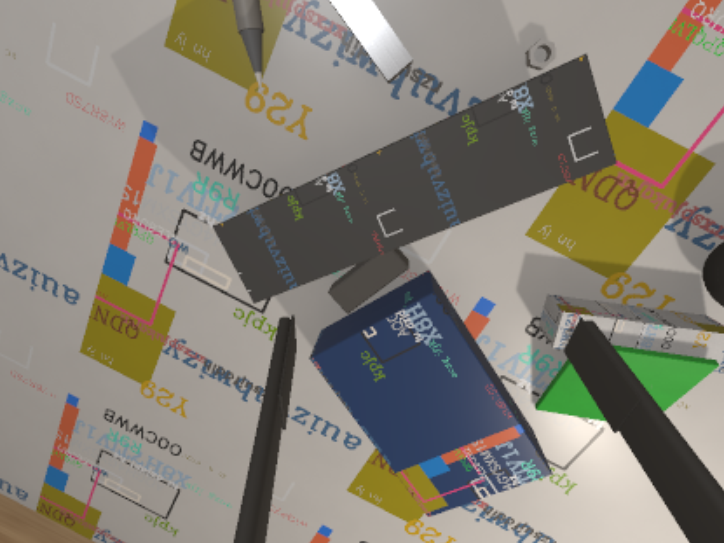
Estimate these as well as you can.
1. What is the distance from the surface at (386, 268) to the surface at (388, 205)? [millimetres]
86
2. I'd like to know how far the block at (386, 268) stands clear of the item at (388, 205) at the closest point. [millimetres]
11
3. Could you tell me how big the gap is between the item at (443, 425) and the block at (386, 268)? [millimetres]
8
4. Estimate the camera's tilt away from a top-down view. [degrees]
21
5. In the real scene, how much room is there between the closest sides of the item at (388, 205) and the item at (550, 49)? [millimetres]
6
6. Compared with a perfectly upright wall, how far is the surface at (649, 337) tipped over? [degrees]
90
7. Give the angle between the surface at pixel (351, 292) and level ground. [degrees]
1
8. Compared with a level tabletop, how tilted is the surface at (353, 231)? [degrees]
0
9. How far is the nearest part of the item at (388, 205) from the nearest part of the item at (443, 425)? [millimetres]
49
